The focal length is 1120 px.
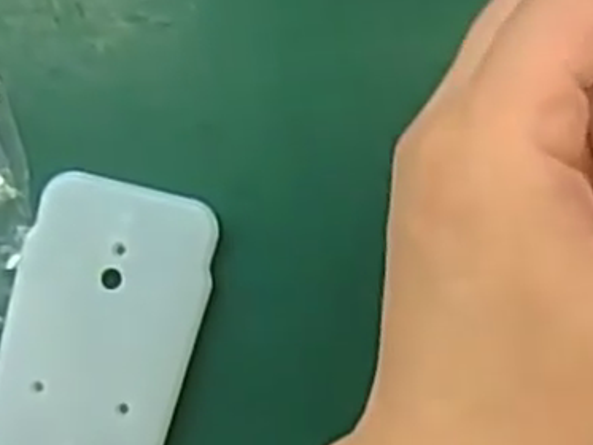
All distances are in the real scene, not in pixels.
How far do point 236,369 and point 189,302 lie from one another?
21 millimetres

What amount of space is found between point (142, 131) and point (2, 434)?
0.08 m

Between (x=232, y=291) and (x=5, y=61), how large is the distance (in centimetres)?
8.0

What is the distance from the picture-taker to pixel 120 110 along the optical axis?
27.3 cm

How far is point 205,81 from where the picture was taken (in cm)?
27.3

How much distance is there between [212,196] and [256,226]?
0.53 inches

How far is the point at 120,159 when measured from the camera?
0.893ft

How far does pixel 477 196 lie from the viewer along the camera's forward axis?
18.7 centimetres

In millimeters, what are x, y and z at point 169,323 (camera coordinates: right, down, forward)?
(-30, 24, 267)

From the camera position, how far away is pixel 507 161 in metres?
0.19

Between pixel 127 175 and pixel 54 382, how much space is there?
0.169ft

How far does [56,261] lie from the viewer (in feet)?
0.88

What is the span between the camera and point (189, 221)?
10.58 inches

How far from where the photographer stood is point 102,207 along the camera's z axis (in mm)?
269

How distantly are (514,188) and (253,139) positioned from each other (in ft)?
0.34

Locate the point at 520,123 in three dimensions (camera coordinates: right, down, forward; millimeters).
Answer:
(38, -17, 187)

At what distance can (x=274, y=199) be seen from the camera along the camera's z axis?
10.91 inches

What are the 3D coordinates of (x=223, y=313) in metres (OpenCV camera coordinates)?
(-0.018, 0.022, 0.272)
